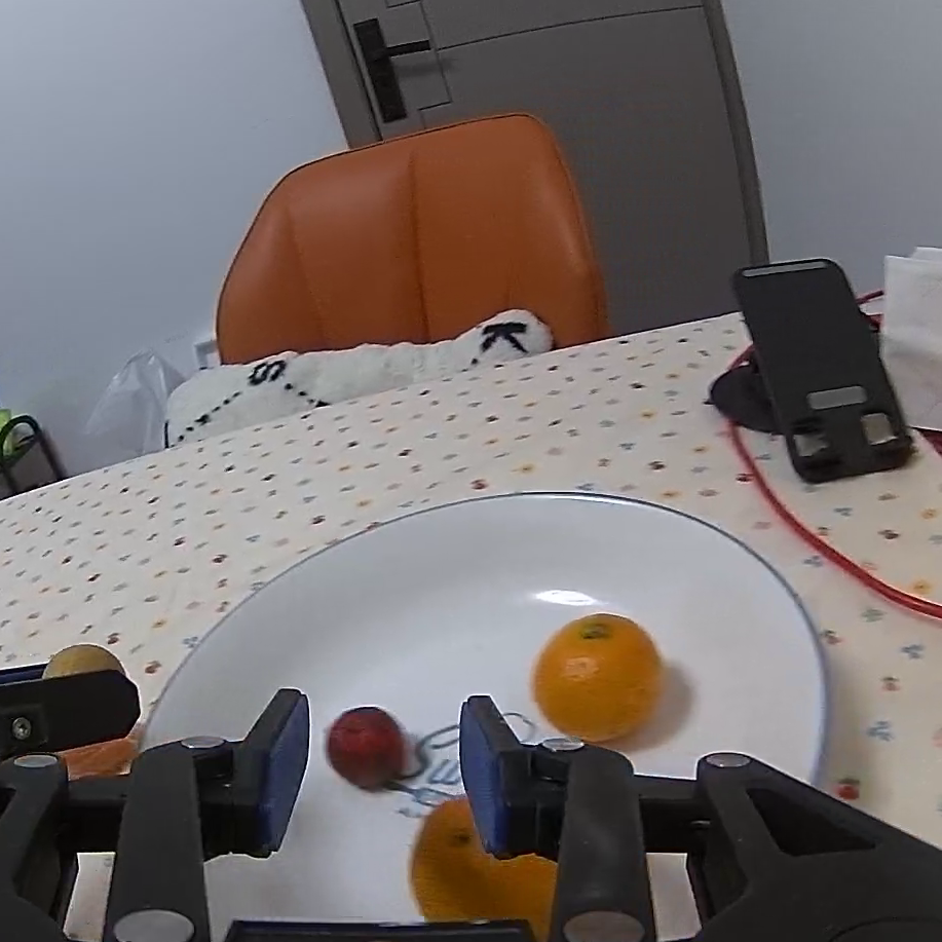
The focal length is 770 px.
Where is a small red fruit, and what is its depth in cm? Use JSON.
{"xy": [364, 746], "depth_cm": 22.7}
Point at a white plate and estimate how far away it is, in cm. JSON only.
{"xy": [749, 588], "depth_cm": 21.4}
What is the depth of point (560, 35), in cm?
135.2
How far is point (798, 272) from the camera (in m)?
0.327
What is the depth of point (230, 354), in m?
0.877
